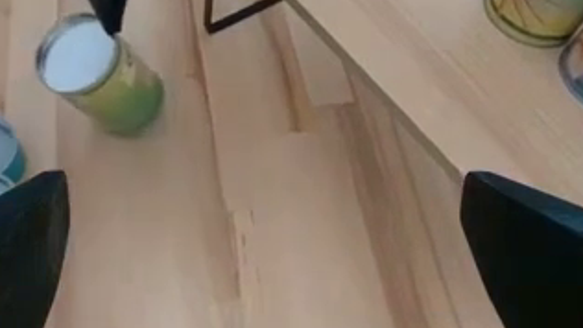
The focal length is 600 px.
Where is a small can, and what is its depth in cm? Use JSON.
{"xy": [89, 67], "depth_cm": 44.8}
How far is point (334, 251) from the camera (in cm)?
47.9
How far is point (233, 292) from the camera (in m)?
0.457
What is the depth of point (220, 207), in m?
0.496
